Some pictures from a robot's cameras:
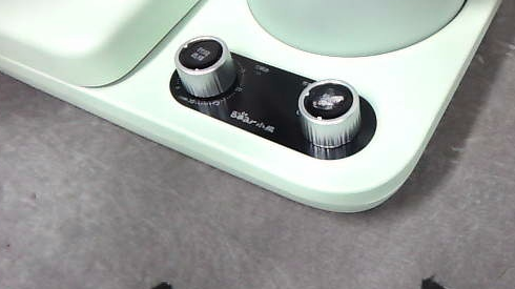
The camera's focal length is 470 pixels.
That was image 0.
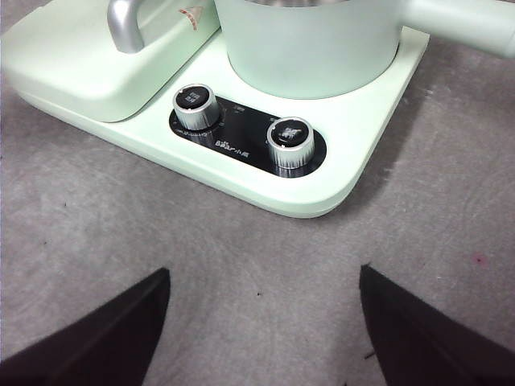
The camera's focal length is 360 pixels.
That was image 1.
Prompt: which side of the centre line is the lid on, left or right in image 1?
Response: Left

